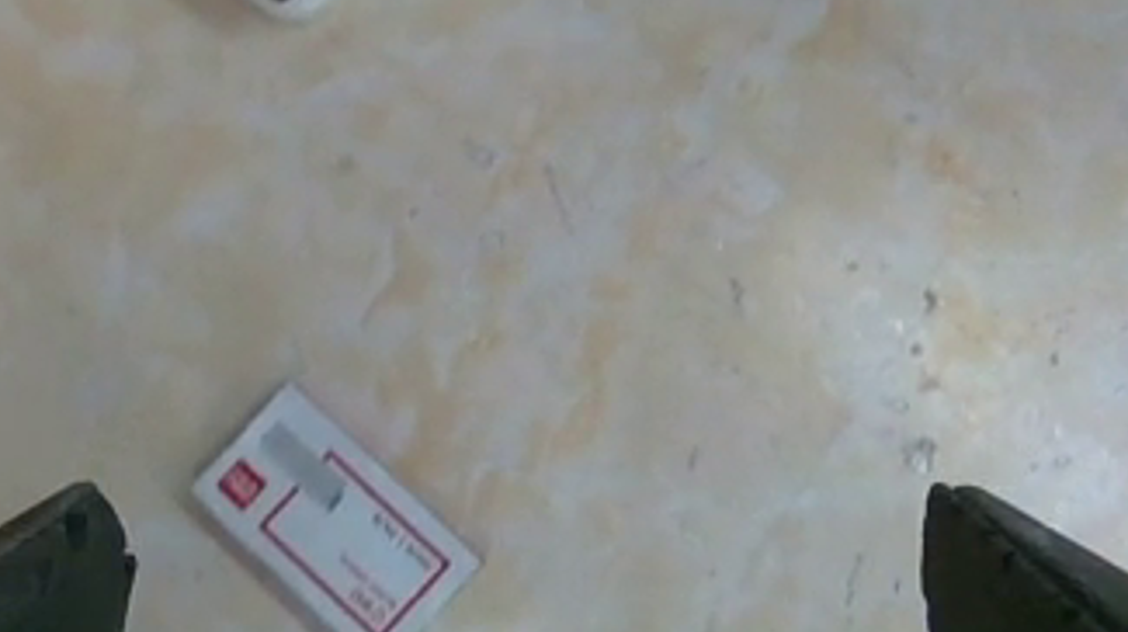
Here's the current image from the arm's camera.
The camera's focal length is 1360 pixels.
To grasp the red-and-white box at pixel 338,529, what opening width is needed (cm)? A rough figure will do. 4 centimeters.
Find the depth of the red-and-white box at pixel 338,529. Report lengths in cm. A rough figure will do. 34 centimeters.
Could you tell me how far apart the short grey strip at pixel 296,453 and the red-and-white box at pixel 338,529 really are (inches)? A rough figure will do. 1 inch.
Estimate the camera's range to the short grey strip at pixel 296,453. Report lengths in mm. 346 millimeters.
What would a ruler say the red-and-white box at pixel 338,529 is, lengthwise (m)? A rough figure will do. 0.07 meters.
